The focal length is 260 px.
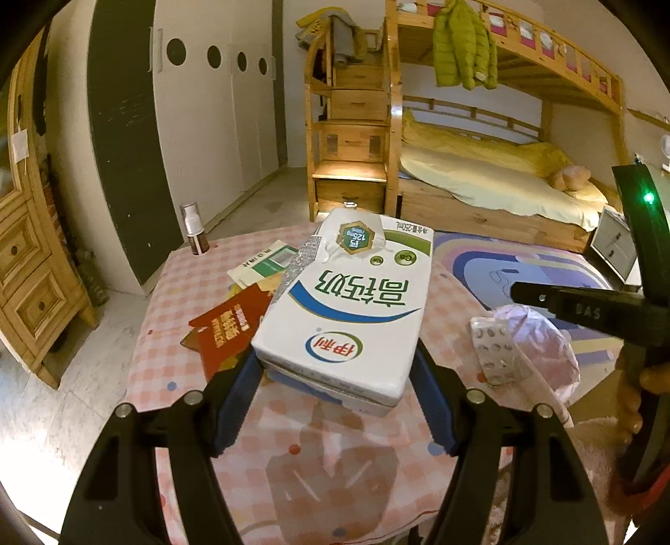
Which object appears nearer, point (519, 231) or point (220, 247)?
point (220, 247)

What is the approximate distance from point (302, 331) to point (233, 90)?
1927 millimetres

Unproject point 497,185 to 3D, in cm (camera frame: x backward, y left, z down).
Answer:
(-114.8, -90.4, -54.3)

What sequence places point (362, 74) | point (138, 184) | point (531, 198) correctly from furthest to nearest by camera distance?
point (362, 74), point (531, 198), point (138, 184)

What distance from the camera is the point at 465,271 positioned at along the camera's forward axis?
1.081 meters

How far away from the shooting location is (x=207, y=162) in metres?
1.278

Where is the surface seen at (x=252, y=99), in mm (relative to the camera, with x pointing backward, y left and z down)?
(-1581, 645, -1449)

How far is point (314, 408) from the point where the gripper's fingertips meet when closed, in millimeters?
106

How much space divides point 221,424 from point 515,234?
170.4 cm

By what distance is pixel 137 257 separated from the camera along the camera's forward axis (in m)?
0.885

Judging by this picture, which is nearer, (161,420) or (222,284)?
(161,420)

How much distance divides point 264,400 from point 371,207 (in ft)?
4.781

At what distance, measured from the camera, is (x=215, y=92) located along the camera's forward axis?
1.142 m

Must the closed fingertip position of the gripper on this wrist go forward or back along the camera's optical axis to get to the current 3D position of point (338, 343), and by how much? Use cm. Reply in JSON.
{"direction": "back", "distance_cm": 3.4}

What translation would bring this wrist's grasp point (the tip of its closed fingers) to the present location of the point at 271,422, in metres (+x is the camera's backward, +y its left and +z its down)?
(-0.063, 0.053, 0.084)

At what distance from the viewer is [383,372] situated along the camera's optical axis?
87 millimetres

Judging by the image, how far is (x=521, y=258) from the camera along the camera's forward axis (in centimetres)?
116.6

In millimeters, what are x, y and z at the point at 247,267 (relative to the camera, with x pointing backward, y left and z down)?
(-289, 101, -19)

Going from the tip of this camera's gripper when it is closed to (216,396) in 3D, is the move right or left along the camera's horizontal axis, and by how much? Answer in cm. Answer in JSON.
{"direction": "left", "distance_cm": 3.8}

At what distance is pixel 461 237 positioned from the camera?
4.396ft

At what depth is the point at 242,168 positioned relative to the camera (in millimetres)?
1706

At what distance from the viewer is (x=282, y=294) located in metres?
0.117

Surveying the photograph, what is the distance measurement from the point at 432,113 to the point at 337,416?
2805 millimetres

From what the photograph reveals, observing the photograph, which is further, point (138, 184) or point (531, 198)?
point (531, 198)

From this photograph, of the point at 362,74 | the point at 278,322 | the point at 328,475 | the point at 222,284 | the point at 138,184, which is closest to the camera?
the point at 278,322

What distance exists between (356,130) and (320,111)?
3.622 ft

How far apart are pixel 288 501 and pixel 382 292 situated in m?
0.168
